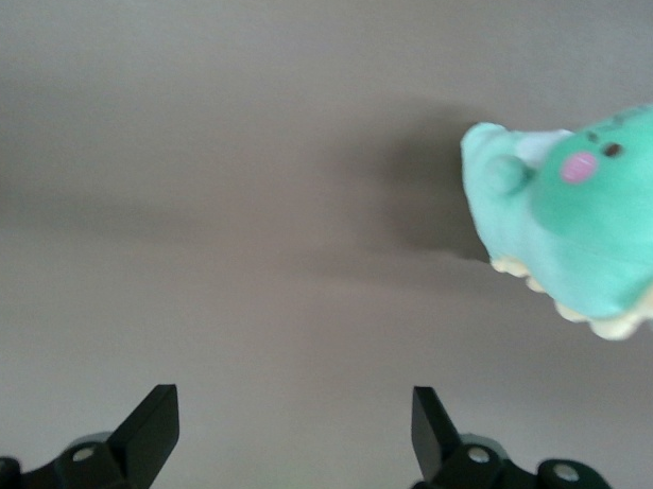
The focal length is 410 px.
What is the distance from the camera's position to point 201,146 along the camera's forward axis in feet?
1.173

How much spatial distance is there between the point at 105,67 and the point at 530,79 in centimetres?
34.7

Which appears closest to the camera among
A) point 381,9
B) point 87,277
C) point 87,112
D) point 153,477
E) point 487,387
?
point 153,477

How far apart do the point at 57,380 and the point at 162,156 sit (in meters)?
0.296

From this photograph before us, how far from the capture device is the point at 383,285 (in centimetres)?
41.3

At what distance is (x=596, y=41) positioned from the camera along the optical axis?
0.327 metres

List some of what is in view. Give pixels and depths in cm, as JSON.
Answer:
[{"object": "green plush dinosaur", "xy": [578, 231], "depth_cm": 22.0}]

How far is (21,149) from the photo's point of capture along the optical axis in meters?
0.356

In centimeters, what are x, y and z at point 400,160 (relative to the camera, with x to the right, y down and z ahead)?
(6.6, -7.4, 36.4)

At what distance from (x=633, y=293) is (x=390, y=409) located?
32.4 centimetres

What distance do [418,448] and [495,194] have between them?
0.206 metres

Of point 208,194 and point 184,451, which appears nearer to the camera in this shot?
point 208,194

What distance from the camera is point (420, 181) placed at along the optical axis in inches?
14.61

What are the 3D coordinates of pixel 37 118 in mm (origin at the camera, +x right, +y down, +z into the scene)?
(-245, -107, 346)

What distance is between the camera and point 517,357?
0.450 metres

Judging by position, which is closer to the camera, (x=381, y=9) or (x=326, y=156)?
(x=381, y=9)

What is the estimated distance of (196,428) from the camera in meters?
0.487

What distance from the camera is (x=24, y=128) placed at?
35.0 cm
